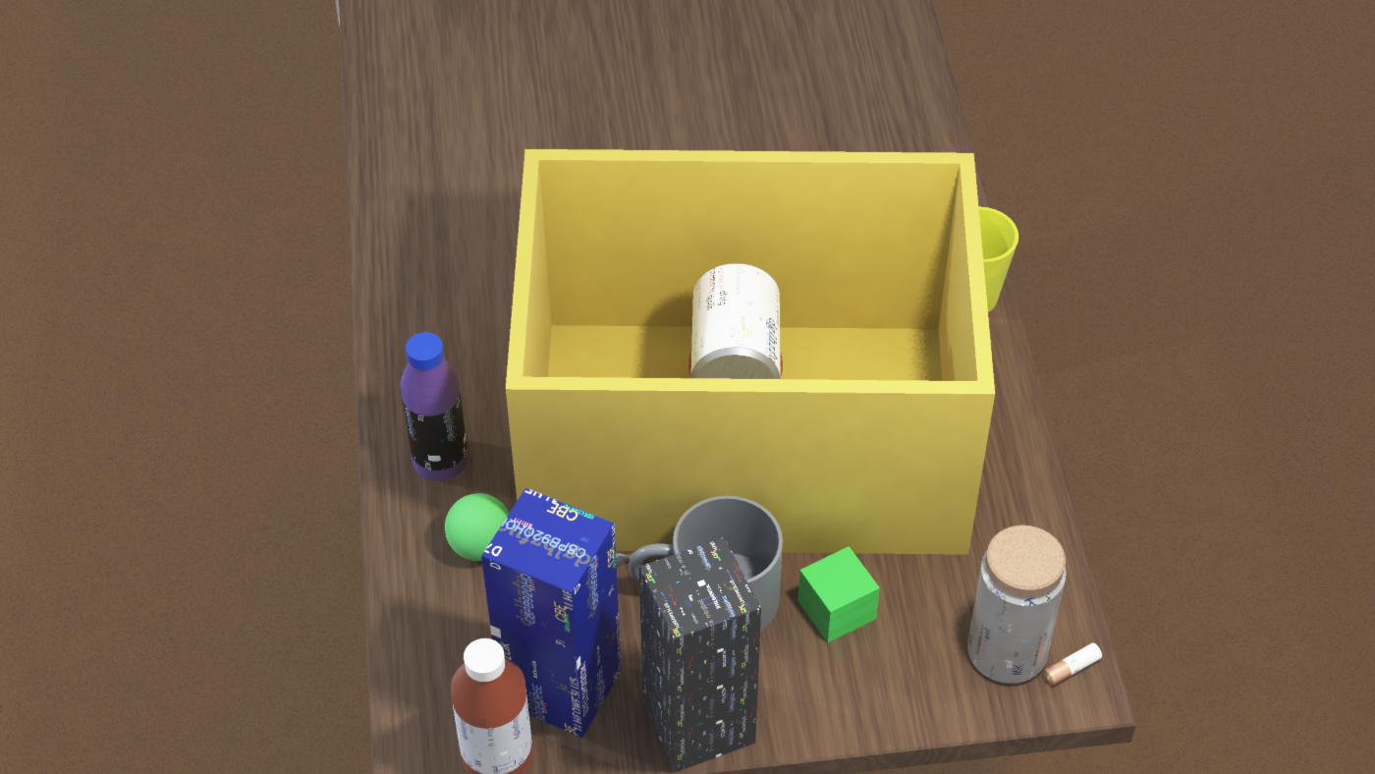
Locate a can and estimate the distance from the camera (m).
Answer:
(736,324), 1.890 m

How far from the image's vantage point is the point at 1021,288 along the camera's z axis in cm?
334.0

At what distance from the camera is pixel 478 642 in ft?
5.654

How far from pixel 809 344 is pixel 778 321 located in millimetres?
163

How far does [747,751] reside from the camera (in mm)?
1830

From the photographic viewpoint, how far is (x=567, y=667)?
5.777 ft

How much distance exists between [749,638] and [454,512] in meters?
0.330

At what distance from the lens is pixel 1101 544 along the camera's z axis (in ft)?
10.030

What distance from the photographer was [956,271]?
6.405 feet

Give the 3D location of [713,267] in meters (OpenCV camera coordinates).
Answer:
(0.023, -0.106, 2.039)

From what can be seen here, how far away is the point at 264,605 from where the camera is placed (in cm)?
300.0

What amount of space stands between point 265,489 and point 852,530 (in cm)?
139.0

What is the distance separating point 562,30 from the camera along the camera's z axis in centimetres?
235.4

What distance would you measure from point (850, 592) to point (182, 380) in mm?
1618

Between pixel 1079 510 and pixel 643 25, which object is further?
pixel 1079 510

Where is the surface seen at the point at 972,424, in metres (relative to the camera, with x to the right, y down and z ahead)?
(0.225, 0.030, 1.807)

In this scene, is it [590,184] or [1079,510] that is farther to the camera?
[1079,510]

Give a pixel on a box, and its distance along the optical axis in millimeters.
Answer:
(556, 606), 1698 millimeters

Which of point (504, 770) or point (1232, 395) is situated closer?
point (504, 770)
